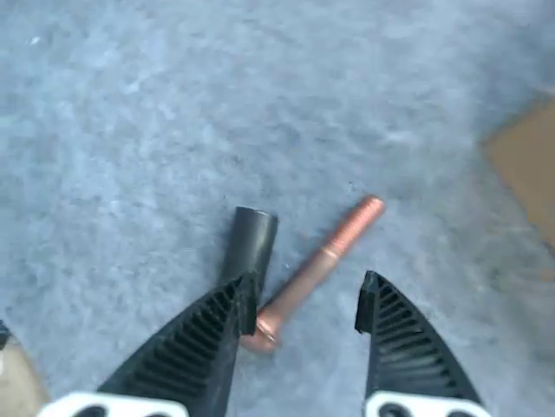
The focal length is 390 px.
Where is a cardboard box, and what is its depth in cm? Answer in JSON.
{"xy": [531, 164], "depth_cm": 13.5}
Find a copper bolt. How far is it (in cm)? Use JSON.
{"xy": [316, 262], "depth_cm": 14.9}
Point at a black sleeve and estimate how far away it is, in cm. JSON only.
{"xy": [251, 242], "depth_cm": 14.5}
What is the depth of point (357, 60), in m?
0.17
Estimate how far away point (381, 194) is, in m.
0.16
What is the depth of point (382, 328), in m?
0.10
